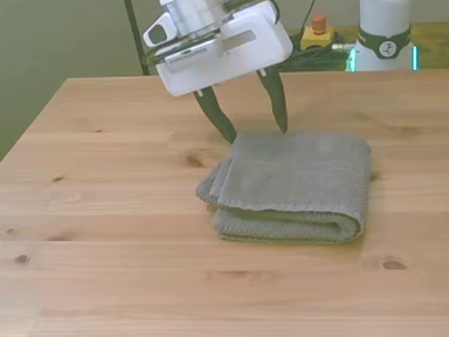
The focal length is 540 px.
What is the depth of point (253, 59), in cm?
71.8
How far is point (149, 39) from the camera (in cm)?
73.7
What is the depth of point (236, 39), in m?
0.716
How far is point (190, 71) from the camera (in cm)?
75.7
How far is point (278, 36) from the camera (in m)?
0.700
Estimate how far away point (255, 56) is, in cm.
71.6
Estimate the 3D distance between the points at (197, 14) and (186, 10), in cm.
1.5
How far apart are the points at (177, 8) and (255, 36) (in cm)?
10.5
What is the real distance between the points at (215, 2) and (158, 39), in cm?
10.0
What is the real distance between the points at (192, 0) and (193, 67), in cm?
10.6
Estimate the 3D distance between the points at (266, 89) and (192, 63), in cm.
11.0
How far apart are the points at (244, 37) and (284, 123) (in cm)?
13.6
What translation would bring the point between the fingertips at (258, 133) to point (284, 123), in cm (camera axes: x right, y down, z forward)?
3.9, -1.5, -2.6
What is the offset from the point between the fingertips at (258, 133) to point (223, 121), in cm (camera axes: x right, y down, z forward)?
-5.0, -1.8, 0.0
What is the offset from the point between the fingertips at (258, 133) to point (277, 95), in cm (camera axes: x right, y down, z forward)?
3.0, -5.5, -3.9
